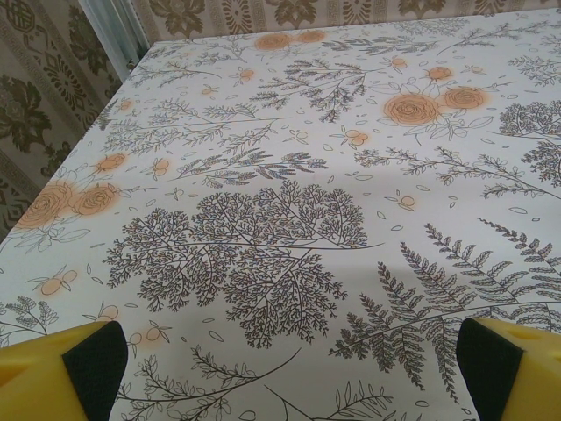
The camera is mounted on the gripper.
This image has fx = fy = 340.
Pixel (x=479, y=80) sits 27.1 cm from the camera.
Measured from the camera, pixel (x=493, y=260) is 17.3 cm away.
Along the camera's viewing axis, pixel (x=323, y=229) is 19.9 cm out.
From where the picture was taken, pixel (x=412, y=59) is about 30.4 cm away.
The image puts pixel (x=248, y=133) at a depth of 26.7 cm.
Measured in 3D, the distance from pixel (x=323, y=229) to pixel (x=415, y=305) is 6.4 cm.
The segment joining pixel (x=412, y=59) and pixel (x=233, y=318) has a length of 27.2 cm.
